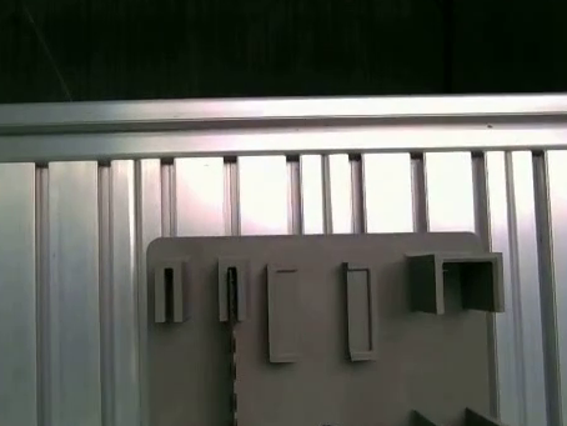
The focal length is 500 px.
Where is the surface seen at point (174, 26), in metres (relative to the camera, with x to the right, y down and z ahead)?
(-0.252, -0.427, 1.150)

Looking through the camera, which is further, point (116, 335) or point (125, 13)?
point (125, 13)

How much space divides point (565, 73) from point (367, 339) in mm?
1192

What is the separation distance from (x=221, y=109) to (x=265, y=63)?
2.916ft

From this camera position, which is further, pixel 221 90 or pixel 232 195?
pixel 221 90

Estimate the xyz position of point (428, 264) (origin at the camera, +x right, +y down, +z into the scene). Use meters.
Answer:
(0.080, 0.029, 0.281)

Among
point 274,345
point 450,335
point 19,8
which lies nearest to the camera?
point 274,345

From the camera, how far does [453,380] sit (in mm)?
305

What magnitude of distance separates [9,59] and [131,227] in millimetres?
1025

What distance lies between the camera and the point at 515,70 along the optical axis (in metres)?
1.223

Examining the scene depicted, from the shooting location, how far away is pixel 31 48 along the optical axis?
3.641 ft

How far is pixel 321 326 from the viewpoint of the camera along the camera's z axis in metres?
0.300

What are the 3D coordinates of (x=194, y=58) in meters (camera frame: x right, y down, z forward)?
(-0.205, -0.353, 1.144)

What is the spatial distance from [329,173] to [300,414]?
0.493 ft

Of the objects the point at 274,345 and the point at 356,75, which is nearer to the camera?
the point at 274,345

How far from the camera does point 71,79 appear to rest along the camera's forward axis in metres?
1.109

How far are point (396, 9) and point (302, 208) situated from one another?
41.04 inches

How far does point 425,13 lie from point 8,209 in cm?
114.6

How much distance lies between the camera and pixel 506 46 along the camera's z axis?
1227 millimetres

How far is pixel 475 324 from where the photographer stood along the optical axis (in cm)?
31.2

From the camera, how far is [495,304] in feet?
0.907

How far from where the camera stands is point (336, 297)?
30.2 cm

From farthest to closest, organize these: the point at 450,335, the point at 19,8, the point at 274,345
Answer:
the point at 19,8
the point at 450,335
the point at 274,345
